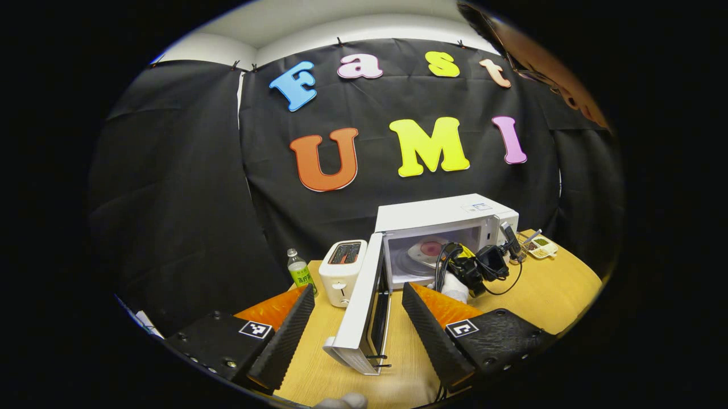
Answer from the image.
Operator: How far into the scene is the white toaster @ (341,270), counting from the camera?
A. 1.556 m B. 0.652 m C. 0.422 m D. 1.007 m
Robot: C
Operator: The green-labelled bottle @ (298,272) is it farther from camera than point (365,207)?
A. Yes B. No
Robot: B
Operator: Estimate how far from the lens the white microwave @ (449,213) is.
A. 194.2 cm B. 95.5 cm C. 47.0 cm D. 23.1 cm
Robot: C
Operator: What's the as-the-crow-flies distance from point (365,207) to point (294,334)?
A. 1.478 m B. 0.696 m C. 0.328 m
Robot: B
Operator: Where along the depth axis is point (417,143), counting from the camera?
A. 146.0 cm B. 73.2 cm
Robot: B
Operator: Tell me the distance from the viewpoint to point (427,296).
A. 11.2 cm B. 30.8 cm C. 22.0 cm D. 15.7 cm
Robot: A
